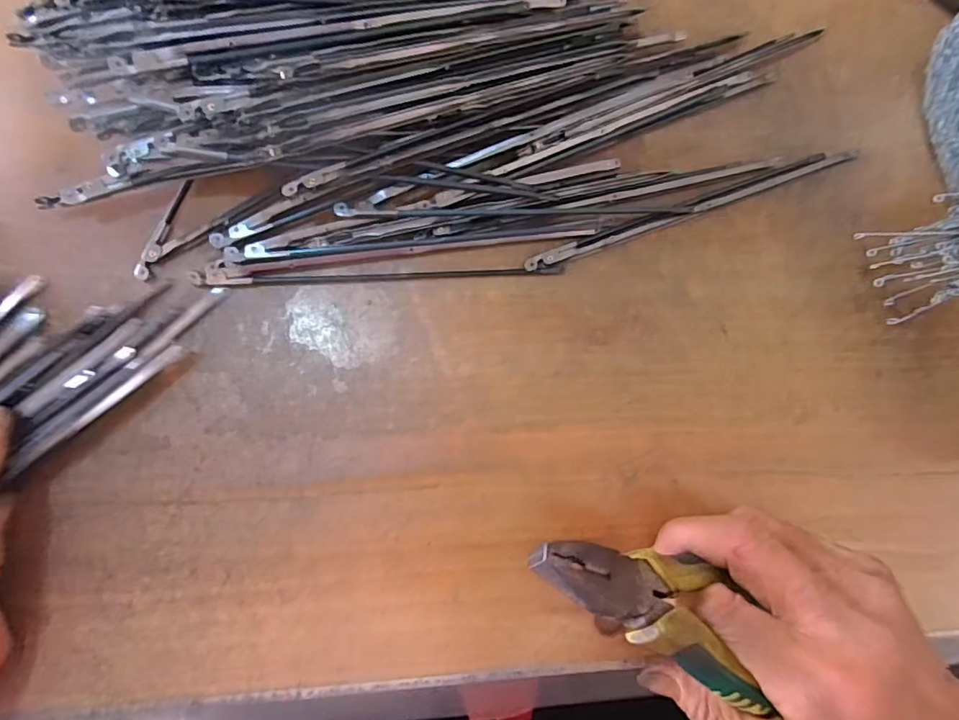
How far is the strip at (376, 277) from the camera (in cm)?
24.2
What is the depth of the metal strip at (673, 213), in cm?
25.9
